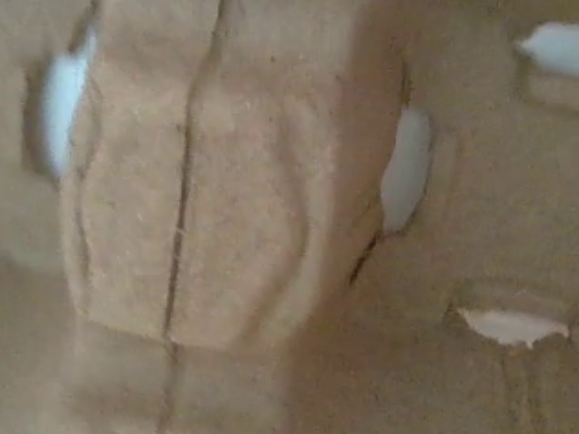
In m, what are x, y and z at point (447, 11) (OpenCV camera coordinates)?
(0.025, -0.033, 0.116)

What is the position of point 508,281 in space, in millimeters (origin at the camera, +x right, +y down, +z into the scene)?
(42, 12, 139)

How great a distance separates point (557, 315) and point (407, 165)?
1.68 inches

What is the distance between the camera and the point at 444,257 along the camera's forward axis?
5.46 inches

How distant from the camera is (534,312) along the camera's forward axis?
0.141 m

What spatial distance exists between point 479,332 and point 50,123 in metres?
0.093

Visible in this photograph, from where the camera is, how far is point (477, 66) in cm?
12.3

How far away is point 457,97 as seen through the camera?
0.125 metres

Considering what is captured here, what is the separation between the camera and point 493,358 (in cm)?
13.8

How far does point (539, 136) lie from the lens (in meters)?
0.127

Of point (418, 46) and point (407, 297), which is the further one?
point (407, 297)

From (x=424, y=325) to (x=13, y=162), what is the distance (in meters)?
0.086

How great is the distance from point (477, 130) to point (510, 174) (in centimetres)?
1.0

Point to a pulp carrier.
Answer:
[169, 207]

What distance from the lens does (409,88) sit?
0.125 meters

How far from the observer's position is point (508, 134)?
0.128 metres
